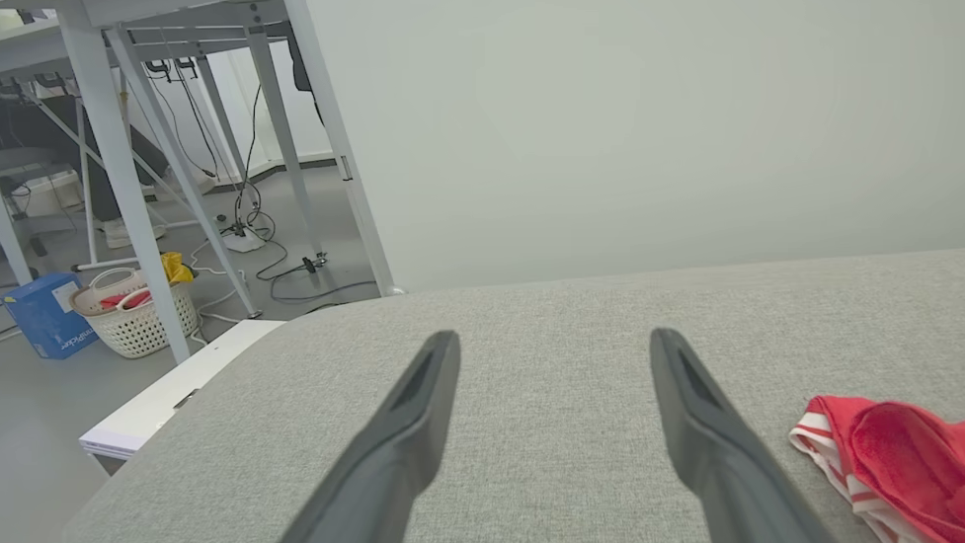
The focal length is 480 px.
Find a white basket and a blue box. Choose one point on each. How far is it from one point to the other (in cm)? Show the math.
White basket: pixel (128, 330), depth ≈ 121.6 cm
Blue box: pixel (54, 327), depth ≈ 130.6 cm
Difference in the image plane ≈ 30.7 cm
Depth difference = 130.6 - 121.6 = 9.0 cm
Distance = sqrt(difference in the image plane^2 + depth difference^2) = sqrt(30.7^2 + 9.0^2) = 32.0 cm
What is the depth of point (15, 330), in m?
1.66
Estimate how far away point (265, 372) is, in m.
0.41
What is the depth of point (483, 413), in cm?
30.7
